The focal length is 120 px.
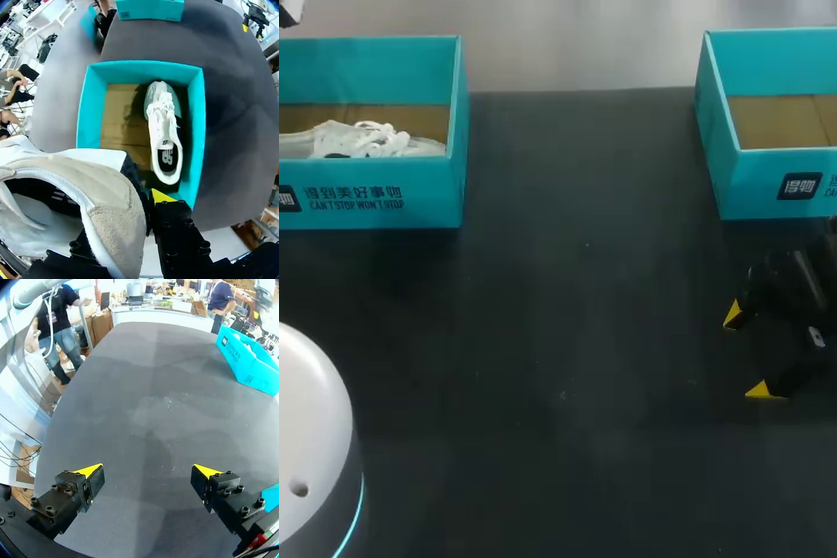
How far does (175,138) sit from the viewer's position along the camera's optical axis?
0.931 feet

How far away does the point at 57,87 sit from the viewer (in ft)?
1.409

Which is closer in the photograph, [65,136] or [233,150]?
[233,150]

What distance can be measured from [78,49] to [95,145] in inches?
18.95

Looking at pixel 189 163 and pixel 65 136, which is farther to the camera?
pixel 65 136

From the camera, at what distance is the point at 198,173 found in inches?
10.03

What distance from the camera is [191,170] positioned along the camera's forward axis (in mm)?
295

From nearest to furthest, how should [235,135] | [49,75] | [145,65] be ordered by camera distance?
[145,65] < [235,135] < [49,75]

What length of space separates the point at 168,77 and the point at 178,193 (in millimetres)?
362

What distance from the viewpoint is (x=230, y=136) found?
37.5 centimetres

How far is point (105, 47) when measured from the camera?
15.96 inches

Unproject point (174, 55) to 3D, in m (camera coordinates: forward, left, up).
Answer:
(0.385, -0.136, 0.329)

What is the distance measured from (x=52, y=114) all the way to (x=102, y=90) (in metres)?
0.278

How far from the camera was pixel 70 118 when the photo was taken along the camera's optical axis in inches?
17.20

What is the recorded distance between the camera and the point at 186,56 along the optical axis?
1.250 feet

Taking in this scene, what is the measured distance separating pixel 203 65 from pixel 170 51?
0.143 m

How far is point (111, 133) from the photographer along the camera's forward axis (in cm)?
39.9

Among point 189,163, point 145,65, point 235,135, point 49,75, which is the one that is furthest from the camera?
point 49,75

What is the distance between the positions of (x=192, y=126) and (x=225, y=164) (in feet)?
0.750

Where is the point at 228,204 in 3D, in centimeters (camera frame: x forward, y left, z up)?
(37.8, -39.0, -28.5)

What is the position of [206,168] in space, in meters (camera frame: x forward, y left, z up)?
(0.387, -0.241, -0.104)

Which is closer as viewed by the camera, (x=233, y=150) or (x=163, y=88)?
(x=163, y=88)

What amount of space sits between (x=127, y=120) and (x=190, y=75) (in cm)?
24.1
